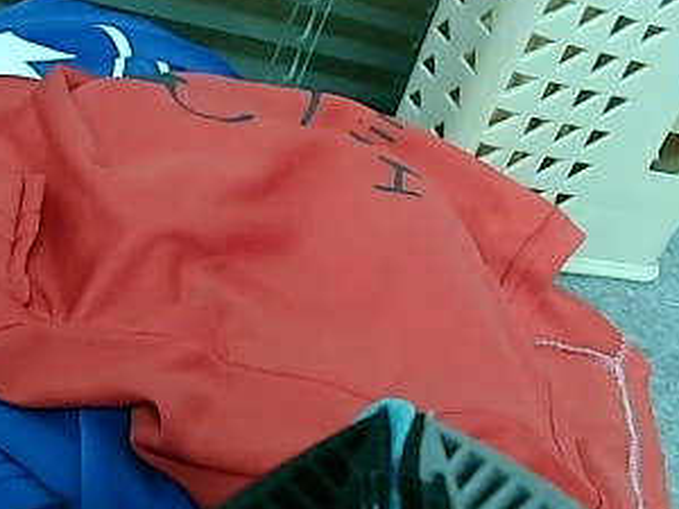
Input: Tell me how far into the scene pixel [517, 206] sits, measured from the camera. Give it in cm.
Output: About 39.3 cm.
Input: What distance separates the red short-sleeved shirt @ [218, 270] from the camera? Give it in cm.
Output: About 27.6 cm.
Input: Based on this photo, what's the distance between pixel [490, 195] and the red short-sleeved shirt @ [218, 270]? Give it in cm.
Output: About 14.8 cm.
Input: In this picture, how far from the camera is the beige perforated plastic basket @ [603, 41]? Give it in cm.
Output: About 40.2 cm.
